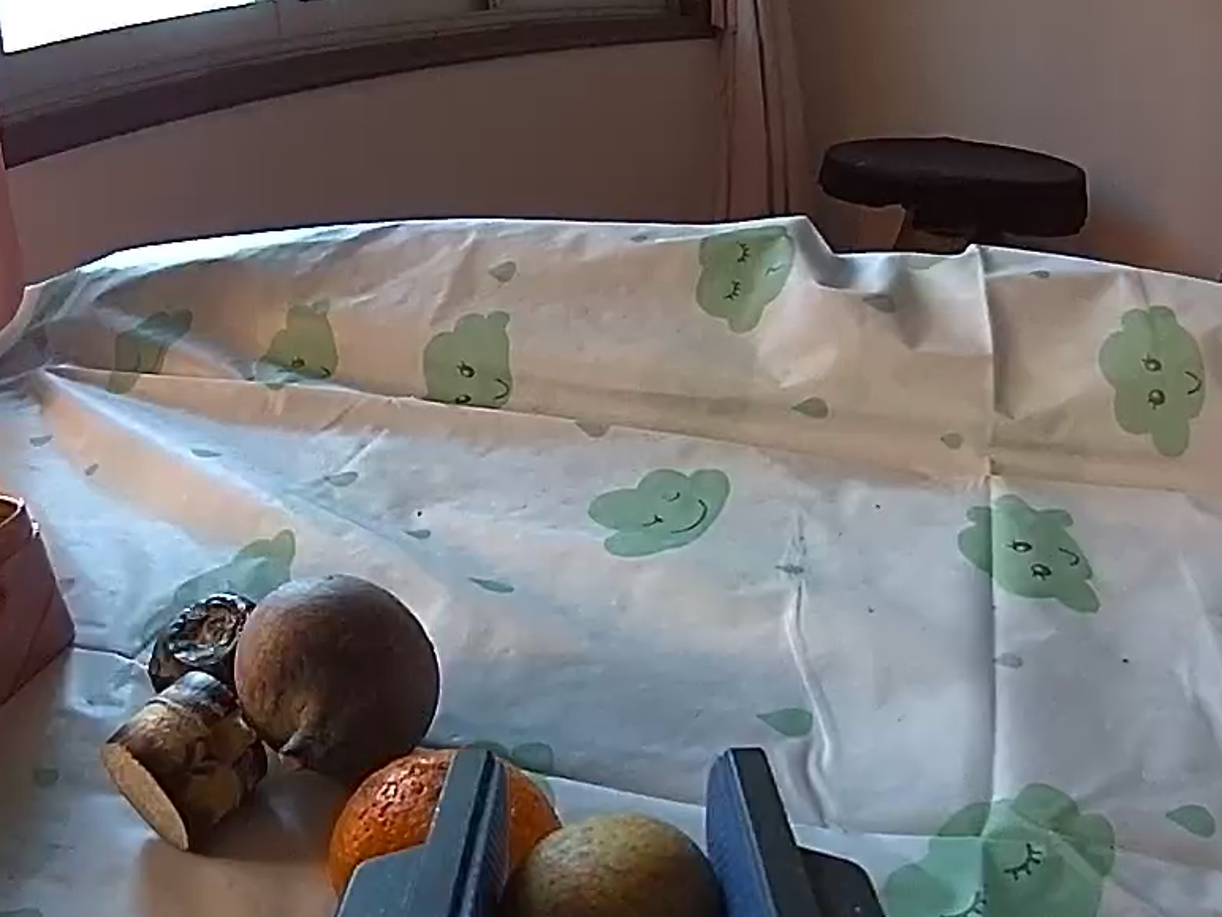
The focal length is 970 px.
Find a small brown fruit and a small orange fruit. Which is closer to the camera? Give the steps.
Small brown fruit: pixel (336, 665), depth ≈ 20.7 cm
Small orange fruit: pixel (390, 816), depth ≈ 17.3 cm
Compare the depths: 17.3 < 20.7
Closer to the camera: small orange fruit
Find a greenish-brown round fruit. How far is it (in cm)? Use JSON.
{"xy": [608, 916], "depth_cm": 9.8}
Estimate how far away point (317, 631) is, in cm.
21.0
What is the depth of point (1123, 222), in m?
2.057
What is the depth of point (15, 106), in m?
1.063
